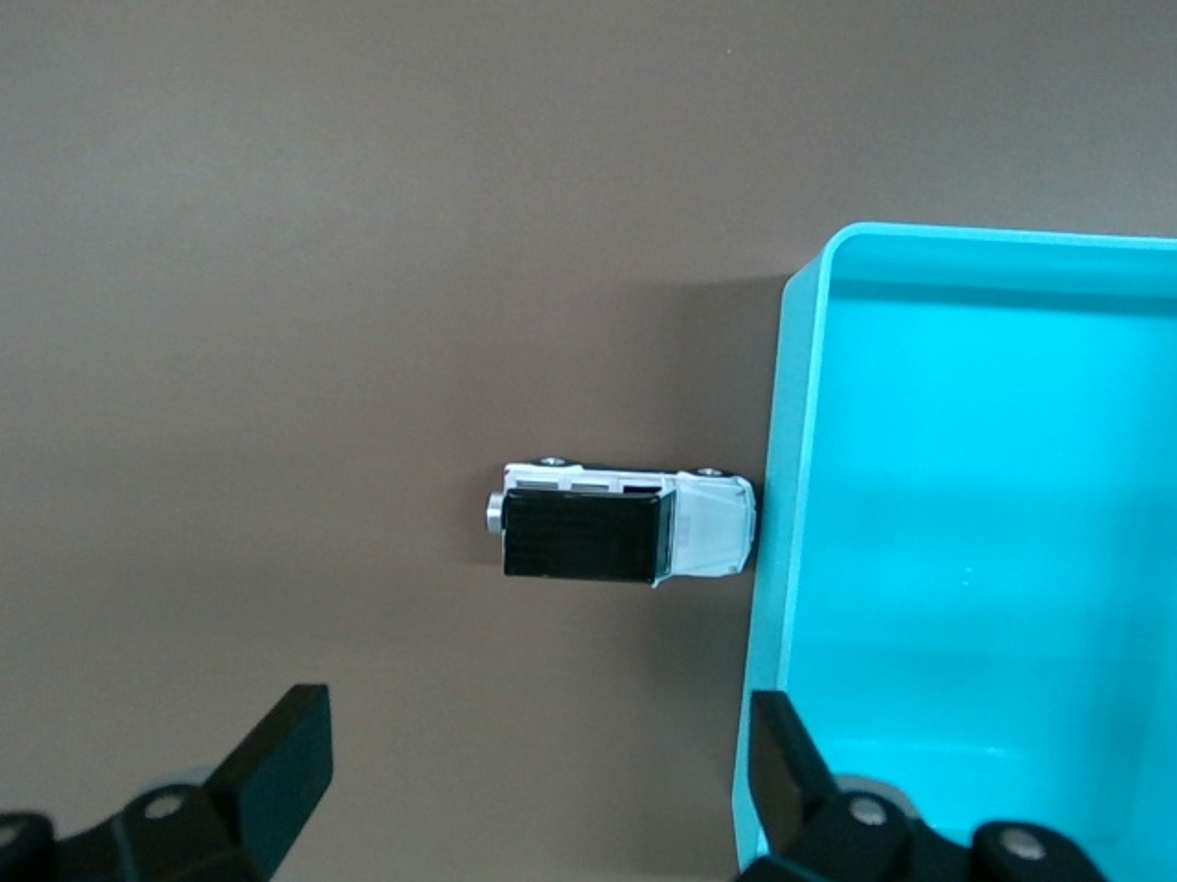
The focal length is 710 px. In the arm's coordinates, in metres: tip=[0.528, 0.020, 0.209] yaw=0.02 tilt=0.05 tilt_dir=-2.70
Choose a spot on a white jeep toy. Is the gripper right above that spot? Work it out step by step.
White jeep toy: at (618, 526)
Spot straight below the gripper: (580, 526)
Gap right in the picture ≈ 0.018 m
Gap up in the picture ≈ 0.001 m
Picture right, in the arm's axes = (cos(yaw), sin(yaw)) = (cos(0.02), sin(0.02)) = (1.000, 0.020)
Picture up, in the arm's axes = (-sin(yaw), cos(yaw)) = (-0.020, 1.000)
Move = gap right × picture right + gap up × picture up = 0.018 × (1.000, 0.020) + 0.001 × (-0.020, 1.000) = (0.018, 0.001) m
Goal = tip + move = (0.528, 0.020) + (0.018, 0.001) = (0.546, 0.021) m
Distance to move = √(0.018² + 0.001²) = 0.018 m
Lined up (within 0.02 m)? 0.018 < 0.02, so yes
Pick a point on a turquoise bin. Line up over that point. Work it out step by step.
Turquoise bin: at (1014, 550)
Spot straight below the gripper: (580, 526)
Gap right in the picture ≈ 0.228 m
Gap up in the picture ≈ -0.027 m
Picture right, in the arm's axes = (cos(yaw), sin(yaw)) = (cos(0.02), sin(0.02)) = (1.000, 0.020)
Picture up, in the arm's axes = (-sin(yaw), cos(yaw)) = (-0.020, 1.000)
Move = gap right × picture right + gap up × picture up = 0.228 × (1.000, 0.020) + (-0.027) × (-0.020, 1.000) = (0.229, -0.022) m
Goal = tip + move = (0.528, 0.020) + (0.229, -0.022) = (0.757, -0.002) m
Distance to move = √(0.229² + (-0.022)²) = 0.230 m
Lined up before the move (within 0.02 m)? 0.230 ≥ 0.02, so no
